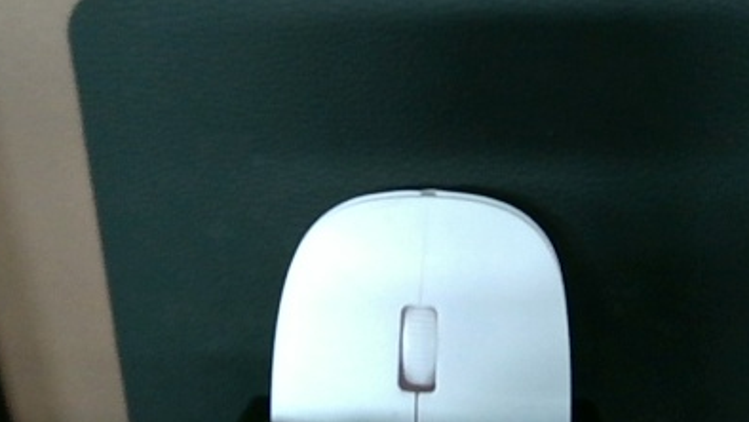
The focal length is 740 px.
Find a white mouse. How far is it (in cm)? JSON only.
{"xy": [421, 362], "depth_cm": 13.7}
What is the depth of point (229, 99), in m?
0.16
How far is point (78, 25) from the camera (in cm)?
15.7
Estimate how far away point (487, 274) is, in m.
0.14
